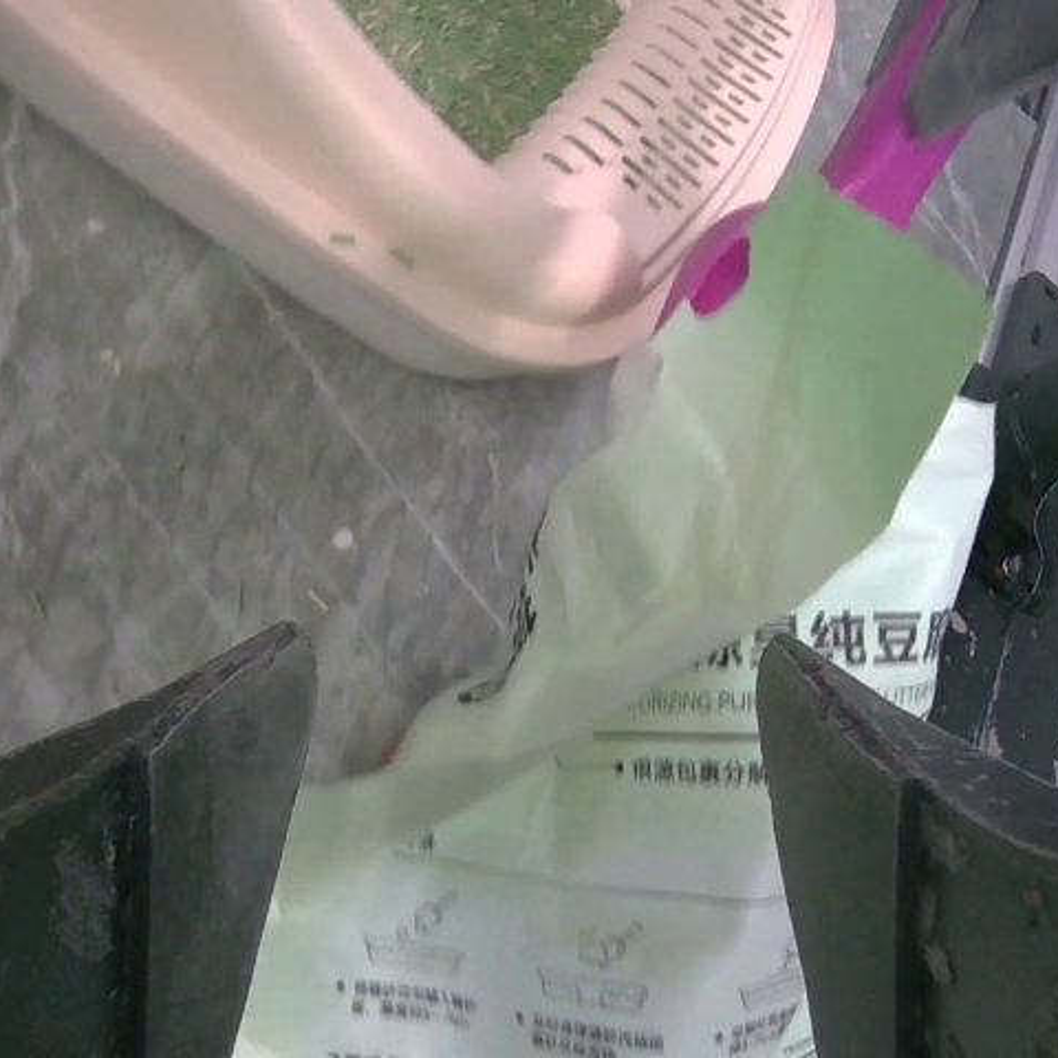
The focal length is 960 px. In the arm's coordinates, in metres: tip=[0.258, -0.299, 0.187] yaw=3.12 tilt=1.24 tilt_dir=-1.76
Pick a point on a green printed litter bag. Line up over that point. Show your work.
Green printed litter bag: at (525, 909)
Going straight down, the gripper lands at: (305, 744)
Error right in the image ≈ 0.033 m
Error up in the image ≈ -0.044 m
Image right, in the arm's axes = (cos(yaw), sin(yaw)) = (cos(3.12), sin(3.12)) = (-1.000, 0.022)
Image up, in the arm's axes = (-sin(yaw), cos(yaw)) = (-0.022, -1.000)
Move = error right * image right + error up * image up = 0.033 * (-1.000, 0.022) + (-0.044) * (-0.022, -1.000) = (-0.032, 0.045) m
New position = tip + move = (0.258, -0.299) + (-0.032, 0.045) = (0.226, -0.254) m
Distance to move = sqrt((-0.032)^2 + 0.045^2) = 0.055 m
Lined up before the move (within 0.02 m)? 0.055 >= 0.02, so no
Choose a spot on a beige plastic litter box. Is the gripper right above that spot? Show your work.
Beige plastic litter box: at (488, 265)
Going straight down, the gripper lands at: (305, 744)
Error right in the image ≈ 0.020 m
Error up in the image ≈ 0.124 m
Image right, in the arm's axes = (cos(yaw), sin(yaw)) = (cos(3.12), sin(3.12)) = (-1.000, 0.022)
Image up, in the arm's axes = (-sin(yaw), cos(yaw)) = (-0.022, -1.000)
Move = error right * image right + error up * image up = 0.020 * (-1.000, 0.022) + 0.124 * (-0.022, -1.000) = (-0.023, -0.124) m
New position = tip + move = (0.258, -0.299) + (-0.023, -0.124) = (0.235, -0.423) m
Distance to move = sqrt((-0.023)^2 + (-0.124)^2) = 0.126 m
Lined up (within 0.02 m)? 0.126 >= 0.02, so no
